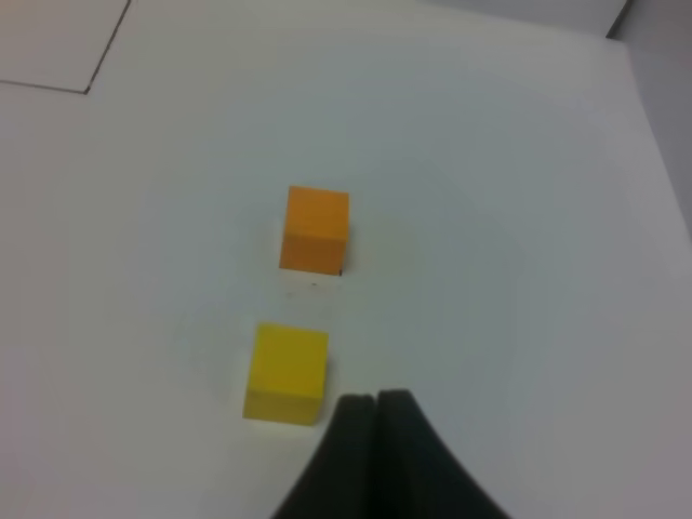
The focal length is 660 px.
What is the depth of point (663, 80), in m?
0.631
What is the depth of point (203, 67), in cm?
55.6
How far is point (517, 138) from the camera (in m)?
0.582
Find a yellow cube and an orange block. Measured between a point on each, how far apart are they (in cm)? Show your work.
Yellow cube: pixel (284, 391), depth: about 35.2 cm
Orange block: pixel (316, 231), depth: about 41.6 cm
Offset across the image: about 8.9 cm
Depth offset = 41.6 - 35.2 = 6.4 cm
Distance = sqrt(offset across the image^2 + depth offset^2) = sqrt(8.9^2 + 6.4^2) = 11.0 cm
